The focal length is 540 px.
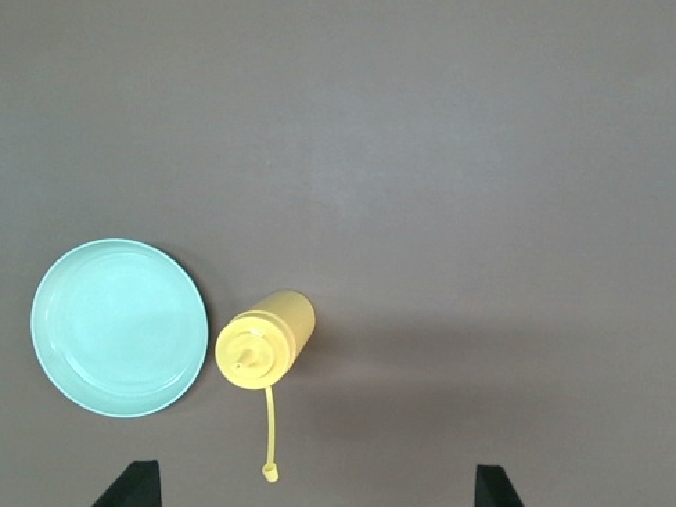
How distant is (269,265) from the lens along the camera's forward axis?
23.43 inches

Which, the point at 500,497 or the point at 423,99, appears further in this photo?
the point at 423,99

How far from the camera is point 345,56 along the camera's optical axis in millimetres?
578

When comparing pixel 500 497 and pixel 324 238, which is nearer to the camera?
pixel 500 497

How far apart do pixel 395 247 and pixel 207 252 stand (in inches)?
8.19

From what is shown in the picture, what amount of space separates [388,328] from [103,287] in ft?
1.053

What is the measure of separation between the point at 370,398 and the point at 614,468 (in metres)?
0.284

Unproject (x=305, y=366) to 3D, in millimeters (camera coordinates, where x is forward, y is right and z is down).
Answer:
(596, -36, 127)

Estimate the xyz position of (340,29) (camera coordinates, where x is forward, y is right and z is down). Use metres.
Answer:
(0.578, 0.003, -0.235)

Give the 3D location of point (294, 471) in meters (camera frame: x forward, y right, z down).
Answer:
(0.604, -0.050, 0.251)

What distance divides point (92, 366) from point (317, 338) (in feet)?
0.853

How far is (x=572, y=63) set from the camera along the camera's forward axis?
1.831ft

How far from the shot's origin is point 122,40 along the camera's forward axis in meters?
0.599

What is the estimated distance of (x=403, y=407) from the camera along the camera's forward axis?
588 mm

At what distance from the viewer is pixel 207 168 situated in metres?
0.597

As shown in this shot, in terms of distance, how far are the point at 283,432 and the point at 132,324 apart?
209 millimetres

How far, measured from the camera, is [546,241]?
56.7 centimetres

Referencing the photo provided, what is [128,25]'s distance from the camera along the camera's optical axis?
59.7cm

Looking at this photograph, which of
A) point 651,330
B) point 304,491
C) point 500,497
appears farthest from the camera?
point 304,491

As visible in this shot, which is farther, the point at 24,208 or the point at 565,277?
the point at 24,208

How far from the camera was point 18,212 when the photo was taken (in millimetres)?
618

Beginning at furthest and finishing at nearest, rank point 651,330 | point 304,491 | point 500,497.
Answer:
point 304,491 → point 651,330 → point 500,497

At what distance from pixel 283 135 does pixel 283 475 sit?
38.4 centimetres
